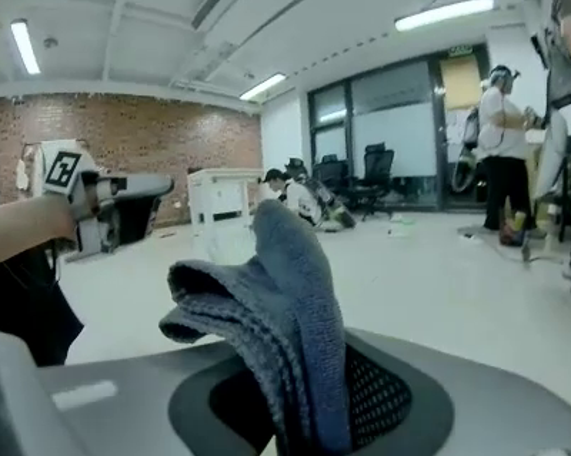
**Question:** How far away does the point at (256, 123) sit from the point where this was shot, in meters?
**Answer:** Estimated at 5.095 m.

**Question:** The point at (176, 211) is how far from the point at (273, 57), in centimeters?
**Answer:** Roughly 333.9 cm.

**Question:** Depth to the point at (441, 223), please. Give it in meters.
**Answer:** It's roughly 2.100 m from the lens.

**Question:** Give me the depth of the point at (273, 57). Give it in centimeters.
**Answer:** That's 323.7 cm.

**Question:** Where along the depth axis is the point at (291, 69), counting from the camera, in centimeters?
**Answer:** 364.8 cm.

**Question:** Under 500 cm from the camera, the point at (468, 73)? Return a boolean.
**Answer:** True

